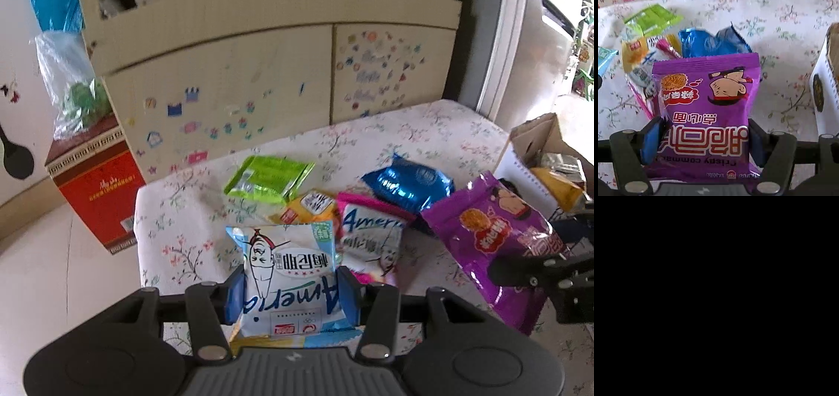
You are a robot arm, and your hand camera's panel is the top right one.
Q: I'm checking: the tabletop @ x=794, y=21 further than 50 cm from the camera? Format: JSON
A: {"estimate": false}
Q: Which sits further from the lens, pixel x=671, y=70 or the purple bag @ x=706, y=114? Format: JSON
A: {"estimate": "pixel x=671, y=70"}
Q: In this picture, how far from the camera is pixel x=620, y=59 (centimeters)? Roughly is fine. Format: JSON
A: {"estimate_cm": 30}
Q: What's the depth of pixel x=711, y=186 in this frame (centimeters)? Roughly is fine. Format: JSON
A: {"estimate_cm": 6}
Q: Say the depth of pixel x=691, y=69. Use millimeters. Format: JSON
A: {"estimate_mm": 153}
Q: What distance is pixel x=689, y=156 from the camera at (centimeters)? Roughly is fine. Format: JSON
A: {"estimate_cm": 11}
